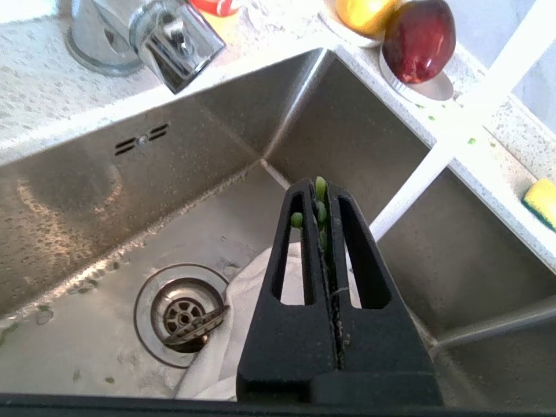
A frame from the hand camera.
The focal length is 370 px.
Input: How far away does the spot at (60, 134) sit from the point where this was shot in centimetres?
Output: About 24.7 centimeters.
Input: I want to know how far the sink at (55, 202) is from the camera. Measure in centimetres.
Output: About 29.7 centimeters.
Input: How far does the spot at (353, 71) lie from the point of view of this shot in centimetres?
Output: About 46.1 centimeters.
